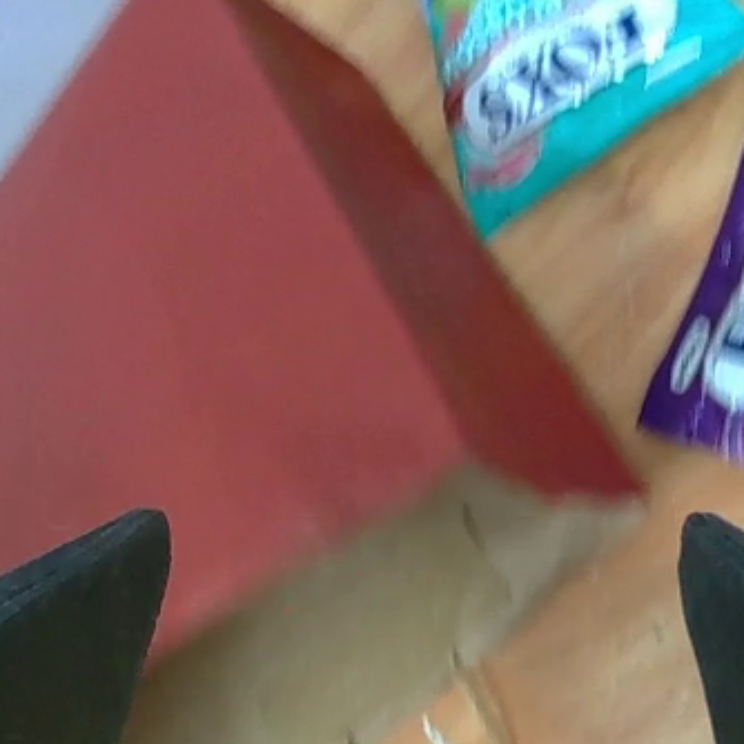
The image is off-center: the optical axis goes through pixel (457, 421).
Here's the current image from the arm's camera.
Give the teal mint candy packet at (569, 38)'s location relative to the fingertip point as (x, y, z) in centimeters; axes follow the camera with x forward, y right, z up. (19.1, 5.1, 17.1)
